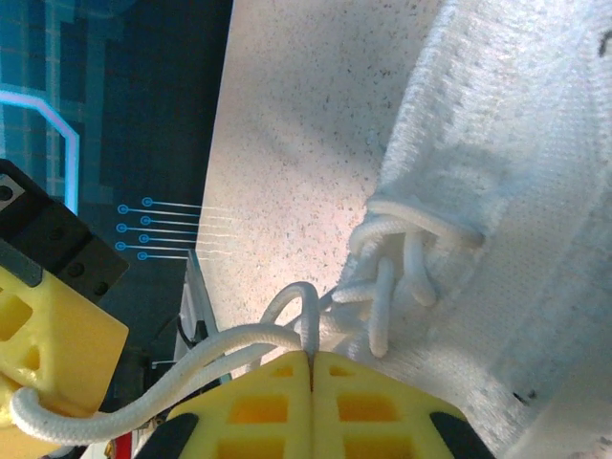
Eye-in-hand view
Can you tell how far the point at (11, 239) is from the camera? -> ~147 millimeters
Give me the depth of the point at (96, 355). -> ~105 millimeters
Of the point at (185, 422) and the point at (344, 23), which sits deeper in the scene? -> The point at (344, 23)
For my depth test, please say which of the point at (54, 85) and the point at (389, 144) is the farther object. -> The point at (54, 85)
What's the range from the camera to the point at (249, 46)? -> ~445 millimeters
Kindly provide the distance between the point at (96, 355) and the point at (249, 46). -> ~427 millimeters
